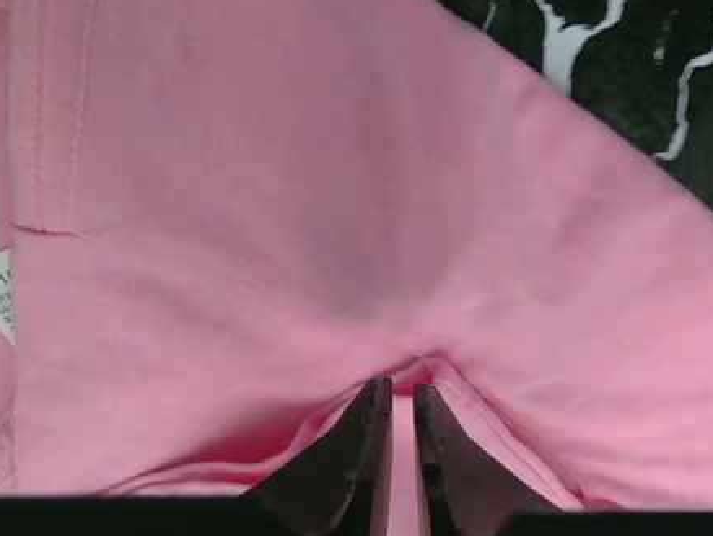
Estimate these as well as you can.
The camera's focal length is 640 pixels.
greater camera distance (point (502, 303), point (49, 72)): point (502, 303)
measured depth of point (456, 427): 11.0 centimetres
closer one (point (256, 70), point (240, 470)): point (256, 70)
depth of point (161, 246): 15.6 centimetres
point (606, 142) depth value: 15.4 centimetres
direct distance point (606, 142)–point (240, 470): 13.7 centimetres
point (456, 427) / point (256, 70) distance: 8.7 centimetres
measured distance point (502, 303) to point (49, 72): 11.8 centimetres
